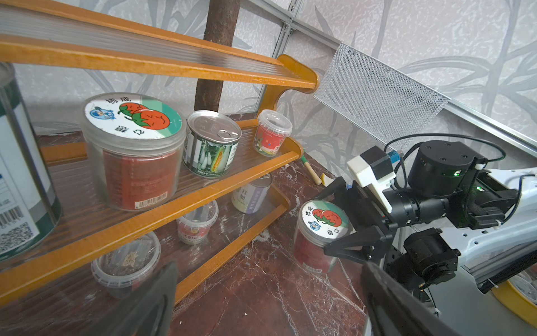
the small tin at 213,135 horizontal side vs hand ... left
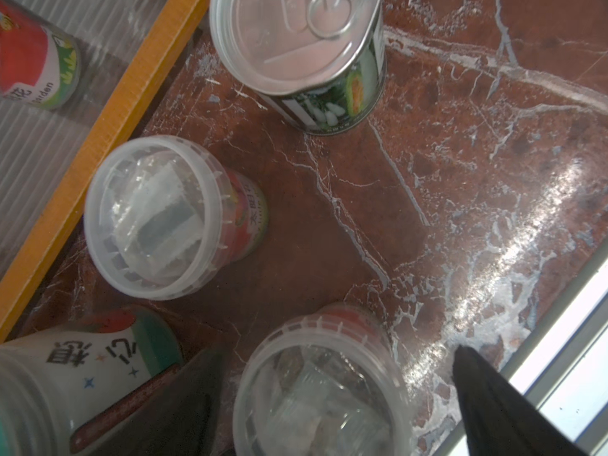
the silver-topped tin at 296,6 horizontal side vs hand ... left
